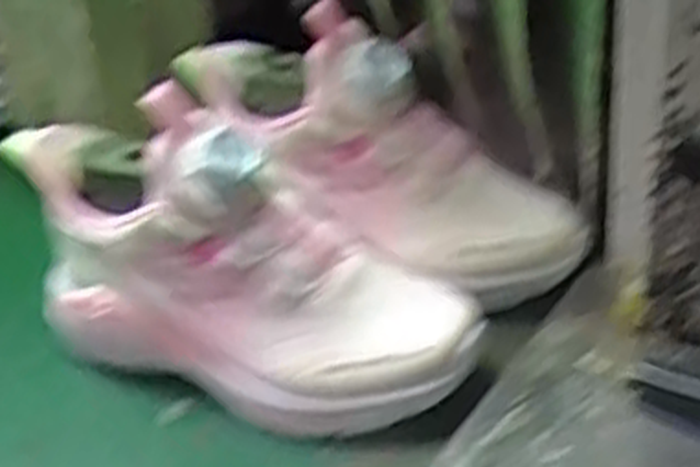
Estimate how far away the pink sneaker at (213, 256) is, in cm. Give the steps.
Edge pixels: (10, 135), (399, 421)
True size parallel to the image plane: about 22.6 cm
Size in the image = sqrt((399 - 10)^2 + (421 - 135)^2) = 483 px
Focal length: about 1060 px
Distance from the camera = focal length * true size / size in the image = 1060 * 22.6 / 483 = 49.6 cm
